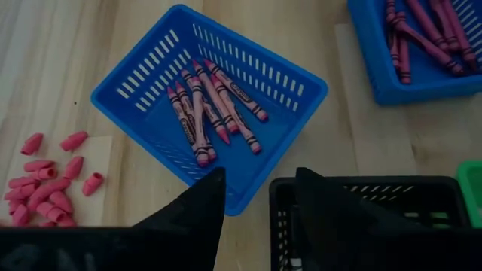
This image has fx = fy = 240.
Input: Give the lateral move that would center the gripper on the blue tray at <186, 38>. (Unit: centimeters) No need to be exact. Number only. Use signs: + is right.
Output: -6
Input: How far apart sideways are the gripper tips and the green tray at <469, 172>, and in what direction? (Unit: centimeters) No need to be exact. Number only. Use signs: + is right.
Output: +13
